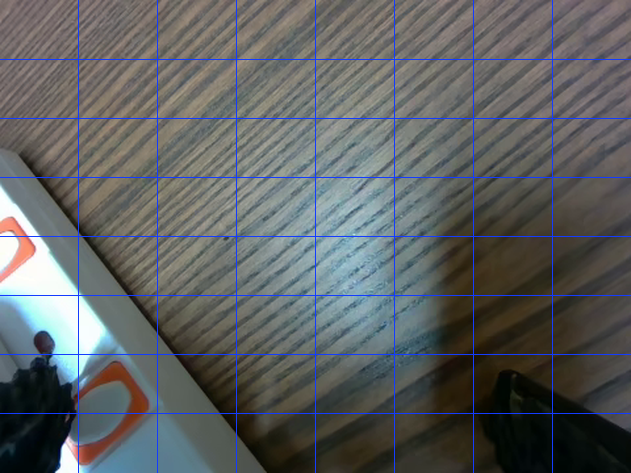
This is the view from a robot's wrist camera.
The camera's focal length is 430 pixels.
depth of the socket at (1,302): 11.0 centimeters.
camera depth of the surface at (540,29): 10.3 centimeters.
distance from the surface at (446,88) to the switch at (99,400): 11.6 centimeters.
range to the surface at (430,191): 10.8 centimeters.
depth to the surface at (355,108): 11.4 centimeters.
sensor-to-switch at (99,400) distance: 10.3 centimeters.
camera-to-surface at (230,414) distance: 11.8 centimeters.
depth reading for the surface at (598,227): 9.9 centimeters.
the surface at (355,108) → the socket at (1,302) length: 10.9 centimeters.
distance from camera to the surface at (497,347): 10.3 centimeters.
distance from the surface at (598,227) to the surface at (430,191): 3.7 centimeters.
